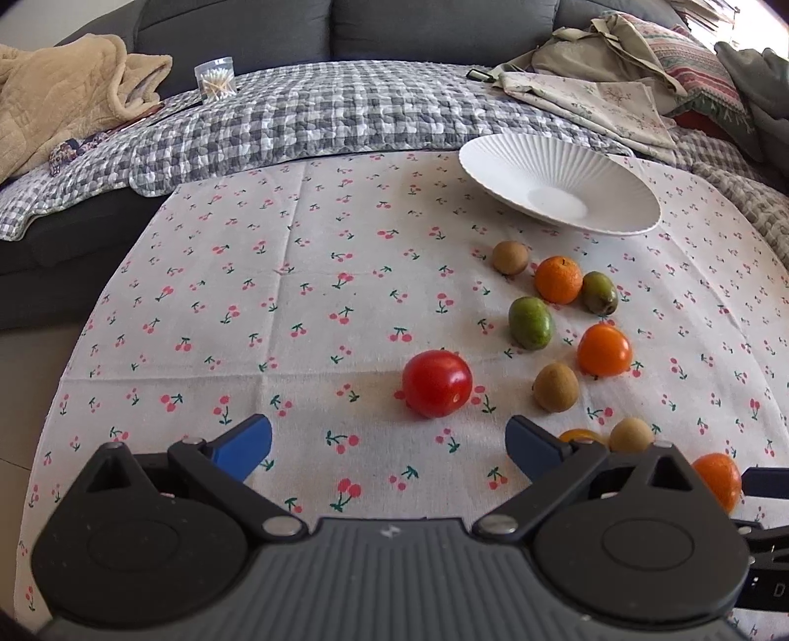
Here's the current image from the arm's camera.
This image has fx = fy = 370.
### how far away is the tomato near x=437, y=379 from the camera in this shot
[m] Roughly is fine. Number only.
0.19

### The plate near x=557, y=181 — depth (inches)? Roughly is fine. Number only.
14

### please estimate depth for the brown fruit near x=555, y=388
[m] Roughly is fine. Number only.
0.19

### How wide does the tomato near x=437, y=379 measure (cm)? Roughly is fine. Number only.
4

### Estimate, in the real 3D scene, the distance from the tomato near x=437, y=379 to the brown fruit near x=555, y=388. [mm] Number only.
67

